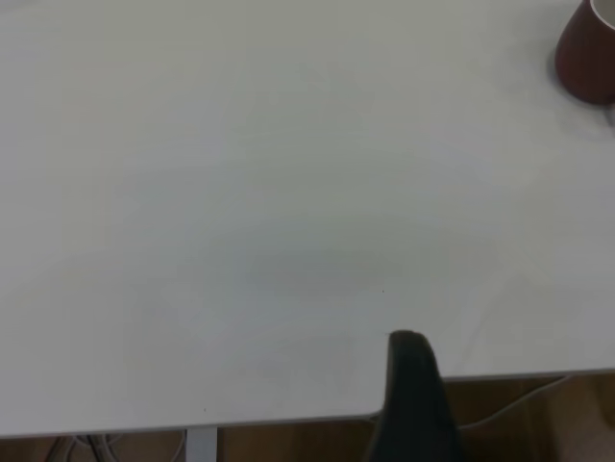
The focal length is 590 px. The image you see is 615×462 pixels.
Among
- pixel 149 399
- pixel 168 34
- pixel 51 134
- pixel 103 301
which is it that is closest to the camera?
pixel 149 399

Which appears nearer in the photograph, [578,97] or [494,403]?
[578,97]

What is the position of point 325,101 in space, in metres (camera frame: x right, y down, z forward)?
(0.011, -0.131, 0.566)

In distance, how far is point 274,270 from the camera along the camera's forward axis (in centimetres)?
49.3

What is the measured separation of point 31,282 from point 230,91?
248 mm

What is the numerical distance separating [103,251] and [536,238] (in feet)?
1.206

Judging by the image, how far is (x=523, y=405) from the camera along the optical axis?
113.0 cm

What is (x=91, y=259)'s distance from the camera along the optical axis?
500mm

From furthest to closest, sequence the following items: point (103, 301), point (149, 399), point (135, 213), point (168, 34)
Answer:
1. point (168, 34)
2. point (135, 213)
3. point (103, 301)
4. point (149, 399)

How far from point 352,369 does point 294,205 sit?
15.2 centimetres

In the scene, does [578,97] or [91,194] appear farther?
[578,97]

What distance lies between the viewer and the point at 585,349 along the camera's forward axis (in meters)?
0.463

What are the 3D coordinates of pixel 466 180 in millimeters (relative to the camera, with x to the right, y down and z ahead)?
(136, -51, 527)

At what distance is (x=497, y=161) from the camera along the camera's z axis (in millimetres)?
535

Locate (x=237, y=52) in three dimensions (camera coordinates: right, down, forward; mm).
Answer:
(-76, -186, 592)

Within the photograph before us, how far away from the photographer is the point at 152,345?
46.8 cm

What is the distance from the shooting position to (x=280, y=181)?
1.737ft

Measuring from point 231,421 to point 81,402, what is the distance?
11.5cm

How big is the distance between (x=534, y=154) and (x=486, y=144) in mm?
43

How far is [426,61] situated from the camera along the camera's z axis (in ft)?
1.917

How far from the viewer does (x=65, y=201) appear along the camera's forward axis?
0.523m

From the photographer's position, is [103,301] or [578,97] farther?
[578,97]

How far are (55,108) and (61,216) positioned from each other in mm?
118
